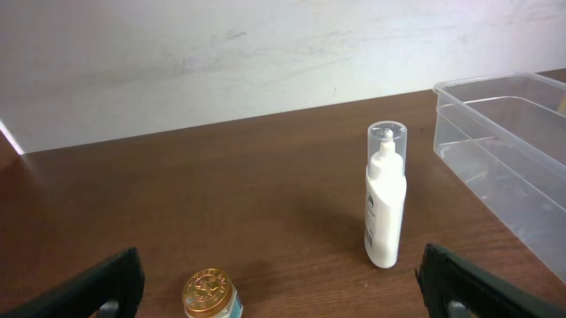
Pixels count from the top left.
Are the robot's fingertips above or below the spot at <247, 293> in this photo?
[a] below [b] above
[b]
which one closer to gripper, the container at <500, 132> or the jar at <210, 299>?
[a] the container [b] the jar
[b]
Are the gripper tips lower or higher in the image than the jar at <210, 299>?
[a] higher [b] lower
[a]
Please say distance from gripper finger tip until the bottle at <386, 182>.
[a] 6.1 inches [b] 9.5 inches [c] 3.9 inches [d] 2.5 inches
[a]
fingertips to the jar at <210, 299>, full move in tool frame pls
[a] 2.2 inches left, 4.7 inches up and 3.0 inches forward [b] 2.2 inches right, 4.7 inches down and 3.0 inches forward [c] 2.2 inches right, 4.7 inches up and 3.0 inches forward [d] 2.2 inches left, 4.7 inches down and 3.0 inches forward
[d]
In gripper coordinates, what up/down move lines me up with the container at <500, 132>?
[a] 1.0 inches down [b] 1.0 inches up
[a]
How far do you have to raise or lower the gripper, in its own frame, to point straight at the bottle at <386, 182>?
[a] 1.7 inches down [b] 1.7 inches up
[a]
